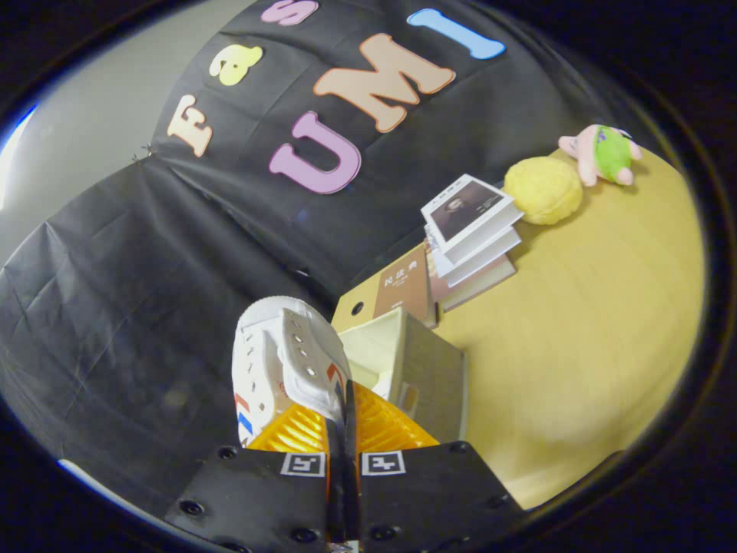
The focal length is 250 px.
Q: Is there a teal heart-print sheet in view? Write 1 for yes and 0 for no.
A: 0
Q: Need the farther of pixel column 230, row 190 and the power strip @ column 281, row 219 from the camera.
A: No power strip visible
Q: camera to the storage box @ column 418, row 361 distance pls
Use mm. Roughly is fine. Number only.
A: 252
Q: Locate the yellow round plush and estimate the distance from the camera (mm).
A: column 543, row 190, 345 millimetres
